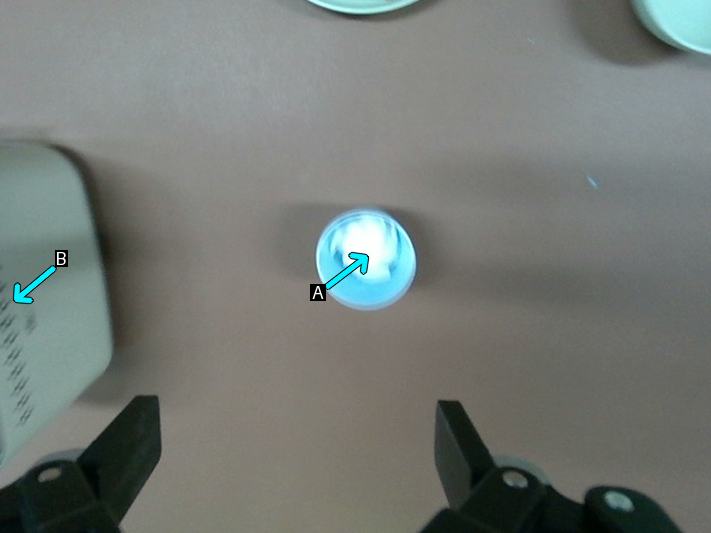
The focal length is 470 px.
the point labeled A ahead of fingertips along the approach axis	26.3cm
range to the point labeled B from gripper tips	29.4cm
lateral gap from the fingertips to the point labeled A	right by 4.4cm
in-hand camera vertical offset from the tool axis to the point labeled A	up by 3.2cm
